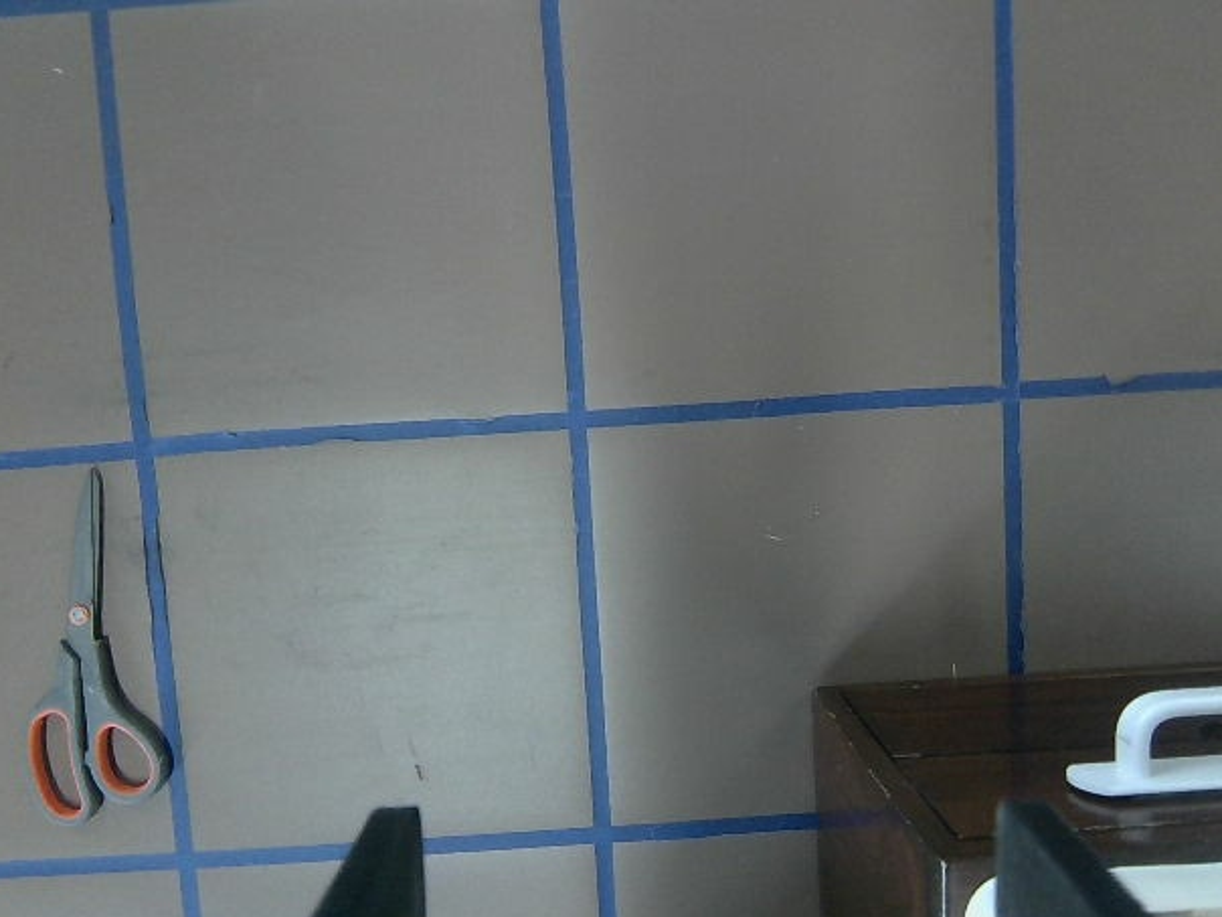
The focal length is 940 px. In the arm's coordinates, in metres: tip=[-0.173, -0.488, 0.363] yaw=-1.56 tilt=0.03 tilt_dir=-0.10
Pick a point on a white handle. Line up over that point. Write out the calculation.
White handle: at (1136, 774)
Spot straight below the gripper: (651, 539)
Error right in the picture ≈ 0.184 m
Error up in the picture ≈ -0.072 m
Picture right, in the arm's axes = (cos(yaw), sin(yaw)) = (cos(-1.56), sin(-1.56)) = (0.011, -1.000)
Picture up, in the arm's axes = (-sin(yaw), cos(yaw)) = (1.000, 0.011)
Move = error right × picture right + error up × picture up = 0.184 × (0.011, -1.000) + (-0.072) × (1.000, 0.011) = (-0.070, -0.185) m
New position = tip + move = (-0.173, -0.488) + (-0.070, -0.185) = (-0.243, -0.673) m
Length of the move = √((-0.070)² + (-0.185)²) = 0.198 m
Lined up before moving (within 0.02 m)? 0.198 ≥ 0.02, so no
